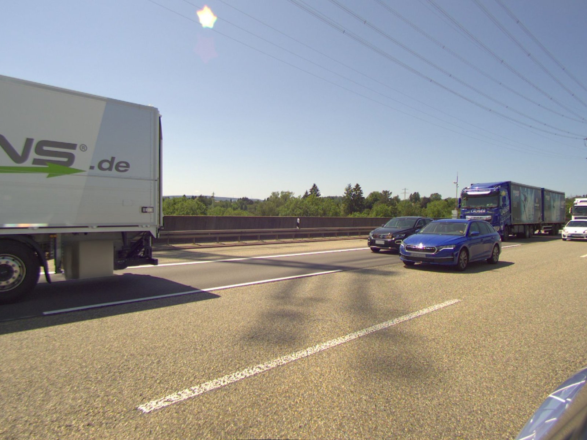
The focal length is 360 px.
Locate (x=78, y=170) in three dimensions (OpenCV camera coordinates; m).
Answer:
(-3.94, -0.87, 6.39)

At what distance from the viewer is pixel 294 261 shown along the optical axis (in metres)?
11.8

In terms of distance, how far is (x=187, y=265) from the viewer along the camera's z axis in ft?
35.0

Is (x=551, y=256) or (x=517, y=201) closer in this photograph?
(x=551, y=256)

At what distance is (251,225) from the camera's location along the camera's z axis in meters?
20.4

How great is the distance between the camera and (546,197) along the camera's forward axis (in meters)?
31.9

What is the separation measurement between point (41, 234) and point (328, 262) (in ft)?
26.3

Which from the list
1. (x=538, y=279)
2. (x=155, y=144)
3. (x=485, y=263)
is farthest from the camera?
(x=485, y=263)

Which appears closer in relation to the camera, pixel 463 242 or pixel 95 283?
pixel 95 283

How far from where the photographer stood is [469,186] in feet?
85.1

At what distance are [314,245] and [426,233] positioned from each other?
7552 mm

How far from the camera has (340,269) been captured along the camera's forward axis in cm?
1035

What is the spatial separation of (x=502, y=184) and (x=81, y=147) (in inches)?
1019

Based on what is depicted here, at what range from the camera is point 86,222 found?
6487mm

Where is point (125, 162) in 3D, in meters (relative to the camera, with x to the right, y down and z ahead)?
(-3.33, -1.09, 7.00)

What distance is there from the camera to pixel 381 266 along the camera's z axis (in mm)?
11132

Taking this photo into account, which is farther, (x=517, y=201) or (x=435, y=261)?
(x=517, y=201)

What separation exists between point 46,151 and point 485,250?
39.0 feet

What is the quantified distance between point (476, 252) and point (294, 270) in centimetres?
557

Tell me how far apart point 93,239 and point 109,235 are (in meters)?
0.32

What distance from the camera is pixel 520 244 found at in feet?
70.7

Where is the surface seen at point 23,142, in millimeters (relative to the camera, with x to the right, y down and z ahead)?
(-4536, -1262, 5806)

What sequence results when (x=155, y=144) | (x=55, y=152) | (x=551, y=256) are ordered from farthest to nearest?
(x=551, y=256) → (x=155, y=144) → (x=55, y=152)
